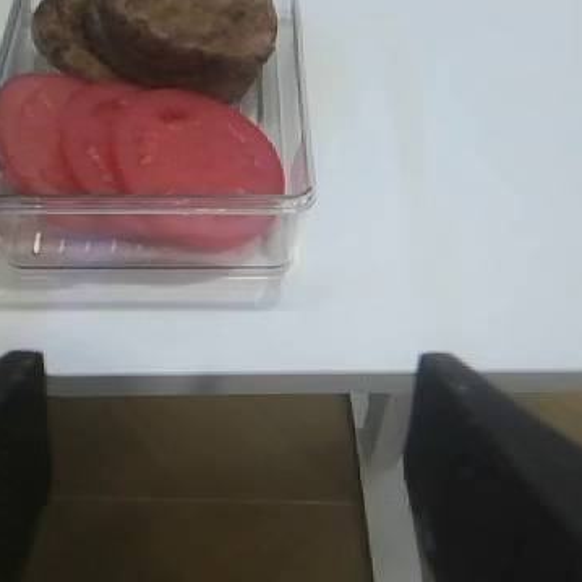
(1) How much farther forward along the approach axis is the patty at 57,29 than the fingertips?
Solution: 28.0 cm from the fingertips.
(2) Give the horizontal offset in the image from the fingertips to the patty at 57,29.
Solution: Probably 8.0 cm to the left.
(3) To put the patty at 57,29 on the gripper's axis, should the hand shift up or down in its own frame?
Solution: Go up.
